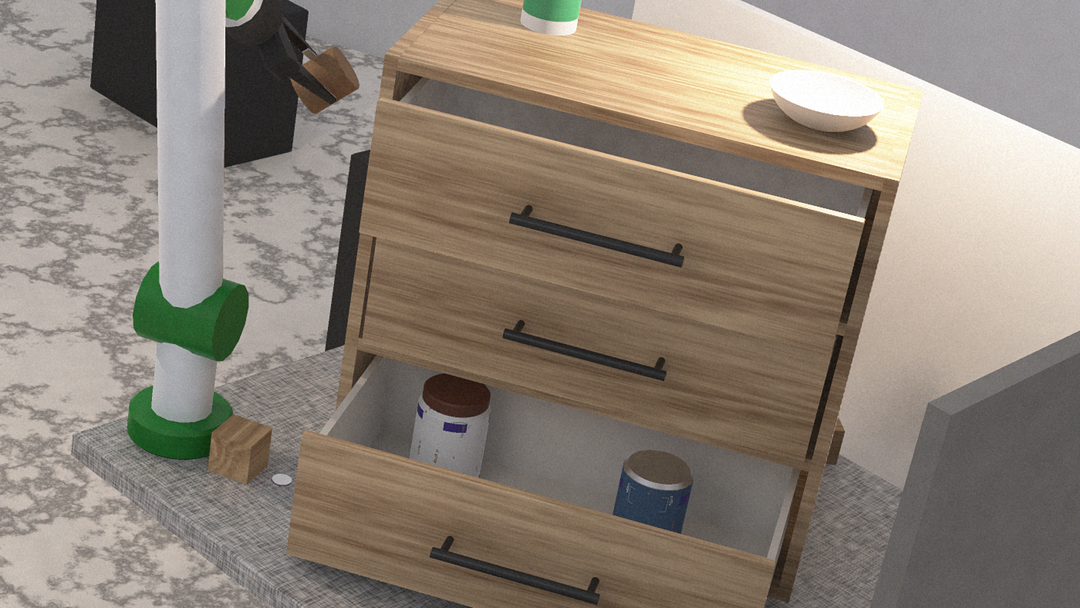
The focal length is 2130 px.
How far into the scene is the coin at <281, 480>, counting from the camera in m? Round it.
About 2.3 m
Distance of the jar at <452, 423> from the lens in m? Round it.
About 2.2 m
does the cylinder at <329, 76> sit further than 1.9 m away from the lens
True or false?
True
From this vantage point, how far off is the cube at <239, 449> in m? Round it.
About 2.3 m
